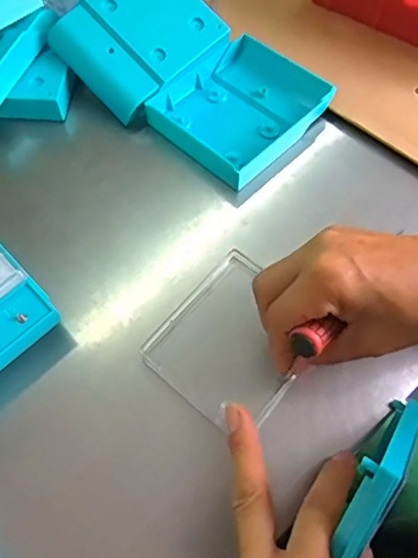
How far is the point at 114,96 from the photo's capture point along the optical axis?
0.418m

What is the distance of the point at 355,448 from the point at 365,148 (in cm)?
22.4

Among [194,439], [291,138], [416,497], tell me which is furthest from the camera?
[416,497]

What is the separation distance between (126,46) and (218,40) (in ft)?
0.248

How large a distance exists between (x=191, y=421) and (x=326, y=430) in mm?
81

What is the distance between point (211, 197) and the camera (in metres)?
0.396

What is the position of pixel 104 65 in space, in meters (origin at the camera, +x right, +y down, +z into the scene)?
(-0.084, -0.172, 0.415)

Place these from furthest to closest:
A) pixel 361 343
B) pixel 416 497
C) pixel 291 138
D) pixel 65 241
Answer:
pixel 416 497 → pixel 291 138 → pixel 65 241 → pixel 361 343

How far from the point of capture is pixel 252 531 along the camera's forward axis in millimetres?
271

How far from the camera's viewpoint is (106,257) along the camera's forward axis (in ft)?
1.218

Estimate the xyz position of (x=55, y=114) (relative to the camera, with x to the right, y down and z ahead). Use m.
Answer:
(-0.128, -0.136, 0.425)

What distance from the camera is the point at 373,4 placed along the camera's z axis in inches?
17.47

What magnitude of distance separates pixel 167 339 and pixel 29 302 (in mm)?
90

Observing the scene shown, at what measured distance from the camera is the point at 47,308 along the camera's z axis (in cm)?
32.2

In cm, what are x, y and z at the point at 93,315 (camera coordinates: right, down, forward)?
(-7.7, 2.4, 35.0)

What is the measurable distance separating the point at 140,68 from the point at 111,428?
0.272 meters

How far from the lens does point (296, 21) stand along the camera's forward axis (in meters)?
0.469

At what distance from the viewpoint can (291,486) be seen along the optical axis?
0.315m

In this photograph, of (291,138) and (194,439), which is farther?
(291,138)

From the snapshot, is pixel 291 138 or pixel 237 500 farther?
pixel 291 138

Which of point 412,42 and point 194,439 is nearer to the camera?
point 194,439

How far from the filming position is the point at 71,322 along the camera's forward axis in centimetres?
34.6

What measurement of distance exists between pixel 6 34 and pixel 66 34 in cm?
4.8
